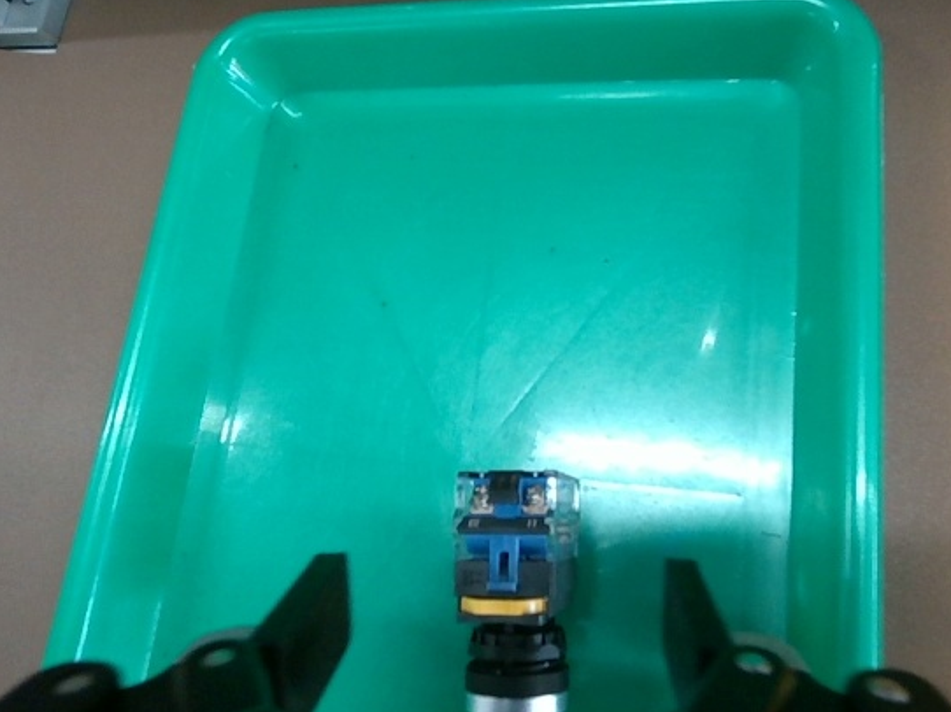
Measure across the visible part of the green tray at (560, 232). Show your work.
Real size ≈ 24.8 cm
Opposite edges: (120, 370), (879, 370)
Size in the image = 879 - 120 = 759 px
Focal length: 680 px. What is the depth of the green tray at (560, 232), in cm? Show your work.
Depth = focal length · real size / size in the image = 680 · 24.8 / 759 = 22.2 cm
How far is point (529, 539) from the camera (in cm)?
18.7
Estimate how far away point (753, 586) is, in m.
0.203
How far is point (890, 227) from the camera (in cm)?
22.1
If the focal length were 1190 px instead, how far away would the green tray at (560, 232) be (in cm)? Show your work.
Depth = focal length · real size / size in the image = 1190 · 24.8 / 759 = 38.9 cm
